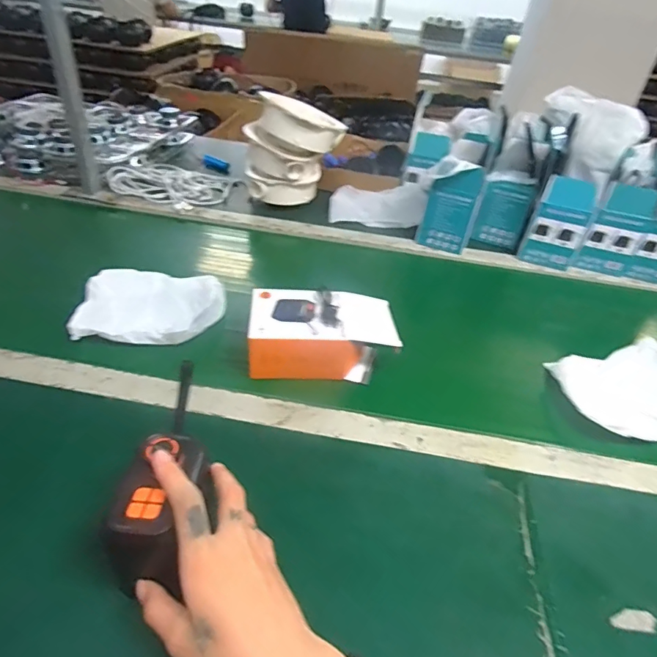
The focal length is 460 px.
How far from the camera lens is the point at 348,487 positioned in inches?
17.07

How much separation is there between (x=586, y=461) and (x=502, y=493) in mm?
116

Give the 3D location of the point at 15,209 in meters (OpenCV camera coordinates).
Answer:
(-0.698, -0.265, 1.018)

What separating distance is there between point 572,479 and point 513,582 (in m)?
0.137

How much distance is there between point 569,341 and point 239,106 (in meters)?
1.672

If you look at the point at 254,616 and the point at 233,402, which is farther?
the point at 233,402

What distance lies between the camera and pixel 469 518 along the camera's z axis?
41.6cm

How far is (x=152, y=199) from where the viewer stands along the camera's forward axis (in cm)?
88.6

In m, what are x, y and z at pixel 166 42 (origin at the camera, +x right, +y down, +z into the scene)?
(-0.851, -1.501, 2.396)

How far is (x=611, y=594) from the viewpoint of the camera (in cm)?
37.6

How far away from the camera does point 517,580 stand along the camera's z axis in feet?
1.236

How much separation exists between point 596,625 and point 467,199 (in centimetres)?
61.1

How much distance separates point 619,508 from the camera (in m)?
0.437

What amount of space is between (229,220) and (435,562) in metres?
0.687

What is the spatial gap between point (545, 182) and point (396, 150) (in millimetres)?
448

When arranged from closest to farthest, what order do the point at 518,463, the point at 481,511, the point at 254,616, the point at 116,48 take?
1. the point at 254,616
2. the point at 481,511
3. the point at 518,463
4. the point at 116,48

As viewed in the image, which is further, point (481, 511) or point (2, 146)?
point (2, 146)

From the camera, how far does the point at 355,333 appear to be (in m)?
0.519

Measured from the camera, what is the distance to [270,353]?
517mm

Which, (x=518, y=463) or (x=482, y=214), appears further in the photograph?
(x=482, y=214)

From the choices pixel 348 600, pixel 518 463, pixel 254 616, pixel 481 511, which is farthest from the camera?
pixel 518 463

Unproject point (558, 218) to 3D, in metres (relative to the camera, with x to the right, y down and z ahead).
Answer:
(0.390, -0.186, 0.775)

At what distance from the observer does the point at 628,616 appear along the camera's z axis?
0.364 metres
